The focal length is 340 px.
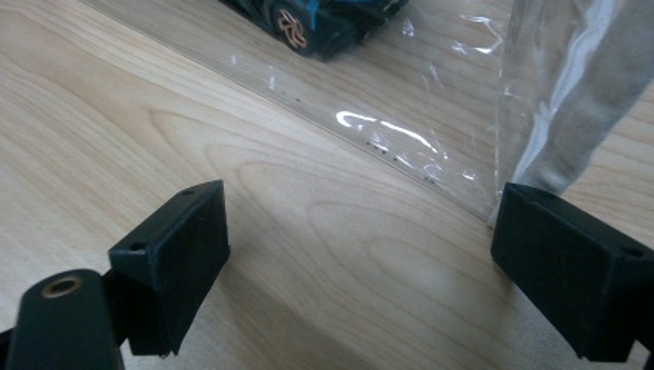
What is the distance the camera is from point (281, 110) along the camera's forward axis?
0.427 ft

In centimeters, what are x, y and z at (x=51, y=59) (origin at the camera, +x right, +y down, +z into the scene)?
(-12.2, -5.6, 14.8)

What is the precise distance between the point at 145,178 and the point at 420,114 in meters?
0.102

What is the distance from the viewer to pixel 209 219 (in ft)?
0.266

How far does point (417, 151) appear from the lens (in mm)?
119

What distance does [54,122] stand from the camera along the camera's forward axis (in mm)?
131

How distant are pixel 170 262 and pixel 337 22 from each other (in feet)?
0.338

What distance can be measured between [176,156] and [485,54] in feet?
0.432

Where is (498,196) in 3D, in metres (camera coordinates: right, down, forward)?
(0.057, 0.004, 0.110)

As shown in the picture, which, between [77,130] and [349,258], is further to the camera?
[77,130]

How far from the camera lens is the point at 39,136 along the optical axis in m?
0.127

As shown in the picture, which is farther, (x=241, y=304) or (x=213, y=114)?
(x=213, y=114)

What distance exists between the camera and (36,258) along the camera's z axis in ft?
0.342

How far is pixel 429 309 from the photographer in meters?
0.094

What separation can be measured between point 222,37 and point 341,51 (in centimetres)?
5.5

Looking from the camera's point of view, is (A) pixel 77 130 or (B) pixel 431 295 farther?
(A) pixel 77 130

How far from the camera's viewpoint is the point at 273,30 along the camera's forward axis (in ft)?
0.476
